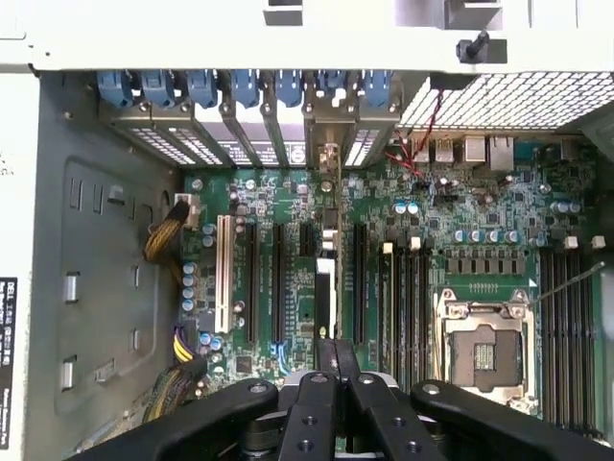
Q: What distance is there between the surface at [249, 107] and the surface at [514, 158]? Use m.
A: Approx. 0.217m.
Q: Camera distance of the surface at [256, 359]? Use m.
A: Approx. 0.287m.
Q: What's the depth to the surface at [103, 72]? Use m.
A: Approx. 0.166m.
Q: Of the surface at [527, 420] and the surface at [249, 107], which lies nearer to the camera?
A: The surface at [527, 420].
